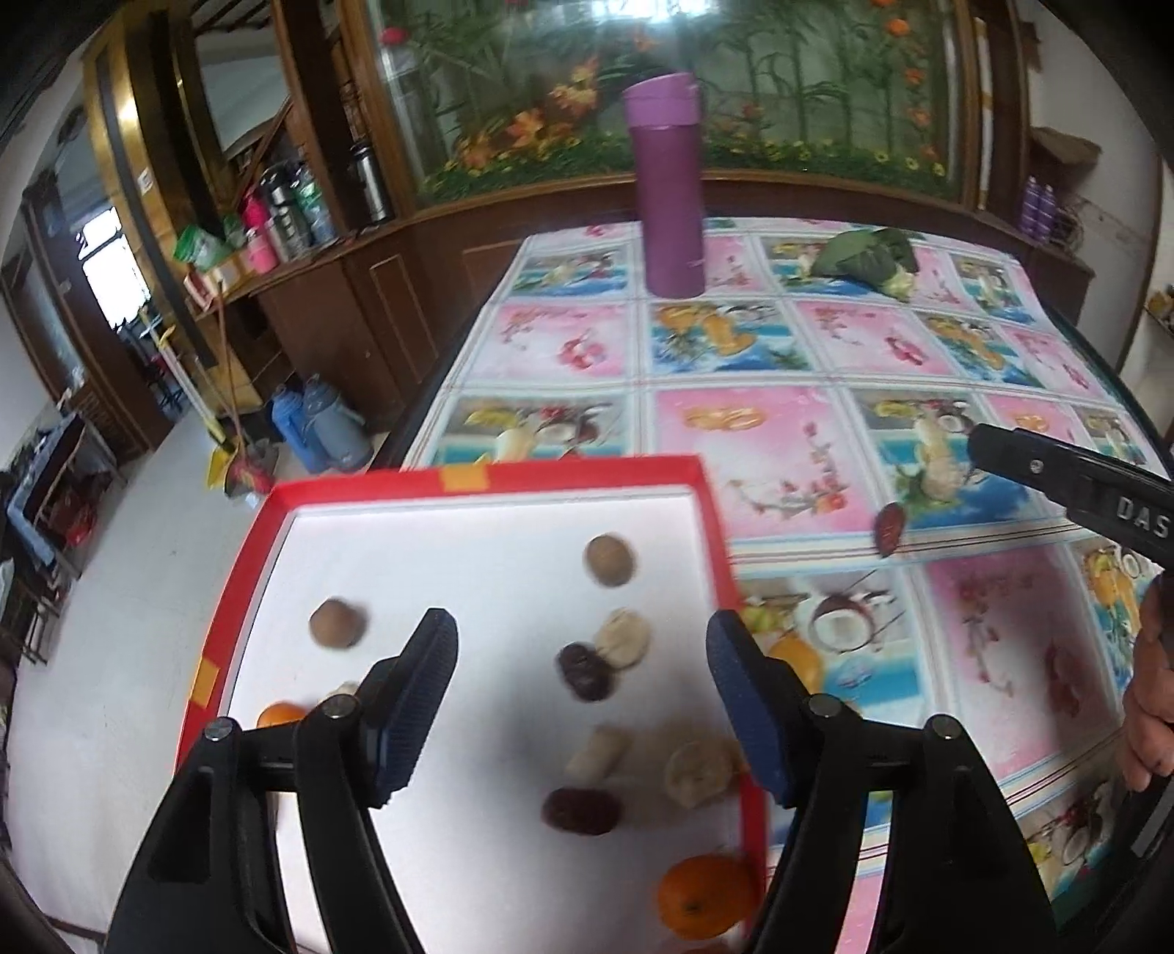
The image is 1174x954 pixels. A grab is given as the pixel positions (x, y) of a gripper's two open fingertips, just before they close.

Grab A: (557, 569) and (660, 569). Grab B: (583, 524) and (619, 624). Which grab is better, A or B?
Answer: A

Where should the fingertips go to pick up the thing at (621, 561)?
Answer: [[551, 571], [665, 563]]

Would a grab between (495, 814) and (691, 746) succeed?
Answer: No

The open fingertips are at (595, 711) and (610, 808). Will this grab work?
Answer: No

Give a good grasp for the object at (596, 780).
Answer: [[542, 869], [640, 698]]

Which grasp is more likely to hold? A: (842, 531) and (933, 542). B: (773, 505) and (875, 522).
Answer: A

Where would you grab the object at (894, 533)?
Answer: [[861, 522], [914, 539]]

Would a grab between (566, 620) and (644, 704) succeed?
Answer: Yes

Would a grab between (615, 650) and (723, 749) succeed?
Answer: No

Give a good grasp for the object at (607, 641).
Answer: [[572, 621], [644, 698]]

